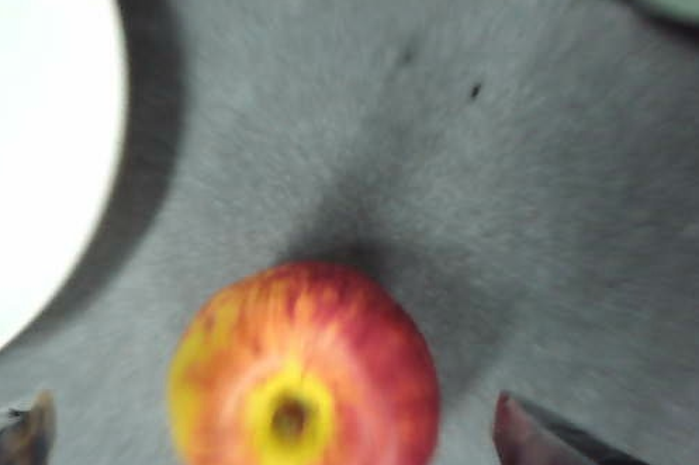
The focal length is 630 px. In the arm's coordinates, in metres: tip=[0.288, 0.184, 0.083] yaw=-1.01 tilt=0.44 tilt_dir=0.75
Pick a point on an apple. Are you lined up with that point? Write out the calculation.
Apple: pixel (303, 401)
Where the gripper would land: (282, 400)
Error right in the image ≈ 0.005 m
Error up in the image ≈ 0.000 m
Image right, in the arm's axes = (cos(yaw), sin(yaw)) = (cos(-1.01), sin(-1.01)) = (0.532, -0.847)
Image up, in the arm's axes = (-sin(yaw), cos(yaw)) = (0.847, 0.532)
Move = error right · image right + error up · image up = 0.005 · (0.532, -0.847) + 0.000 · (0.847, 0.532) = (0.003, -0.004) m
New position = tip + move = (0.288, 0.184) + (0.003, -0.004) = (0.291, 0.180) m
Length of the move = √(0.003² + (-0.004)²) = 0.005 m
Lined up (within 0.02 m)? 0.005 < 0.02, so yes
